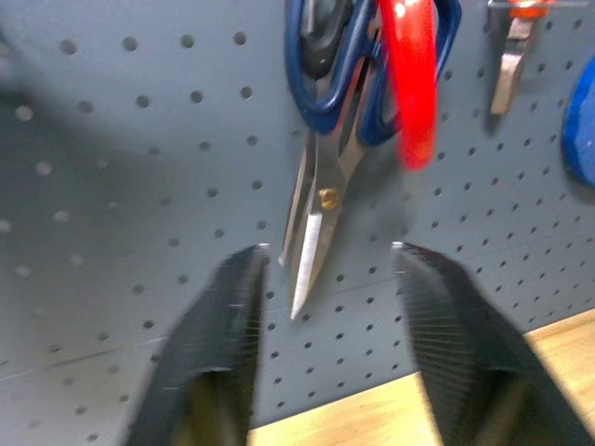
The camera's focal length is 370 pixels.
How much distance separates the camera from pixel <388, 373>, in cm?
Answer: 30.5 cm
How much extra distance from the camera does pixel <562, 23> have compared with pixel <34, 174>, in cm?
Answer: 6.0 cm
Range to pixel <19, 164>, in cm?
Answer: 16.9 cm
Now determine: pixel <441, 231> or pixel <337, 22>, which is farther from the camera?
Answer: pixel <441, 231>
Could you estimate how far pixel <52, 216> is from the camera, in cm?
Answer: 18.2 cm
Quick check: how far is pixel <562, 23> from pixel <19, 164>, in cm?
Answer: 32.3 cm
